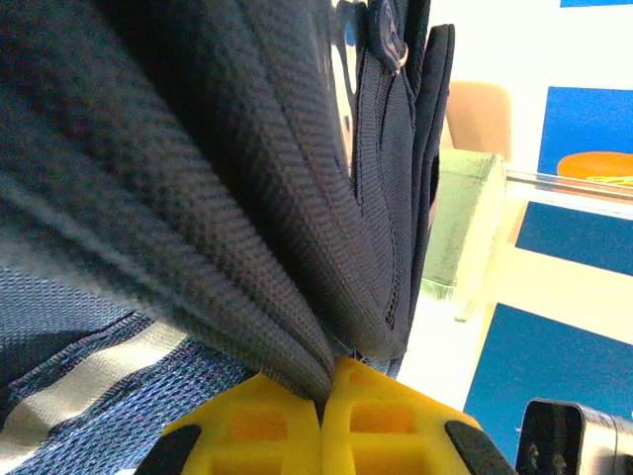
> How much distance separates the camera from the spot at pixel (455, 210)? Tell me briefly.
The spot at pixel (455, 210) lies at roughly 54.7 centimeters from the camera.
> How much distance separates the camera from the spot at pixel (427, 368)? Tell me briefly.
The spot at pixel (427, 368) lies at roughly 73.5 centimeters from the camera.
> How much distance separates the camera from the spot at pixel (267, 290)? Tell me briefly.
The spot at pixel (267, 290) lies at roughly 6.3 centimeters from the camera.
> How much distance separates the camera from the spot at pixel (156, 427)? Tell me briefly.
The spot at pixel (156, 427) lies at roughly 11.2 centimeters from the camera.
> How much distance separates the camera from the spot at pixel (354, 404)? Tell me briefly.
The spot at pixel (354, 404) lies at roughly 7.0 centimeters from the camera.
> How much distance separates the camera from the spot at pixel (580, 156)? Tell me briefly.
The spot at pixel (580, 156) lies at roughly 63.9 centimeters from the camera.
